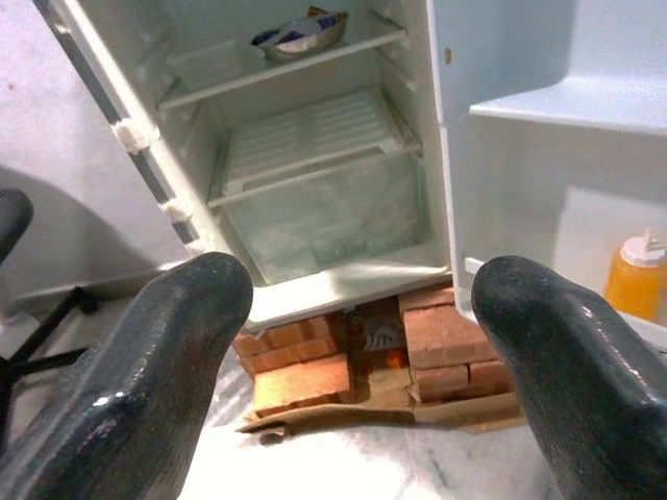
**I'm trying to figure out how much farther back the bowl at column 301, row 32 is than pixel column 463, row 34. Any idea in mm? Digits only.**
219

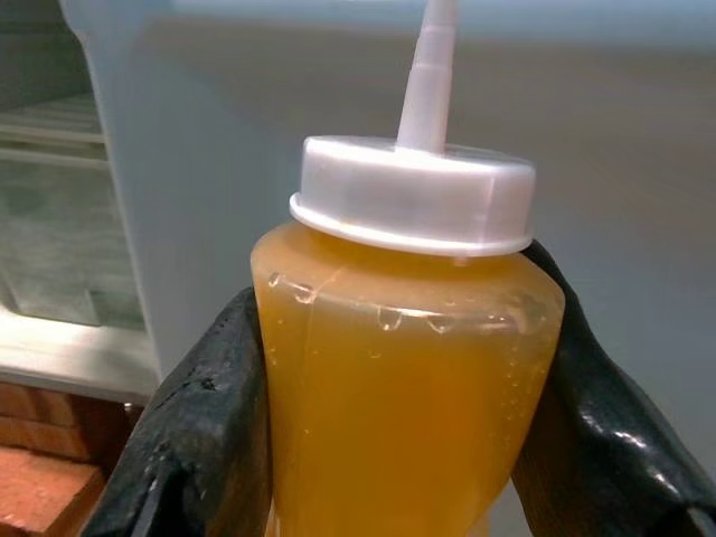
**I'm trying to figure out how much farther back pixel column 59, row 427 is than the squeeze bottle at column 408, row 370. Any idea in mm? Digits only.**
524

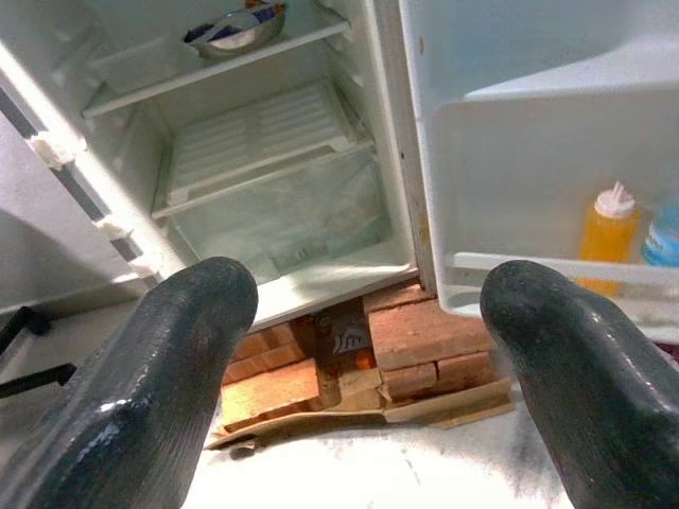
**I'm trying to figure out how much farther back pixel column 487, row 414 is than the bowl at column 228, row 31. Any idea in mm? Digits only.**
236

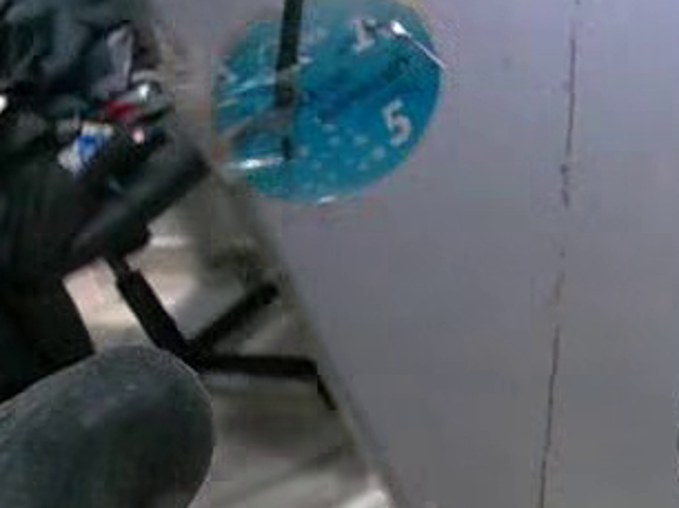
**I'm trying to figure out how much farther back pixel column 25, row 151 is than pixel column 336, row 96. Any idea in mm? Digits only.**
653

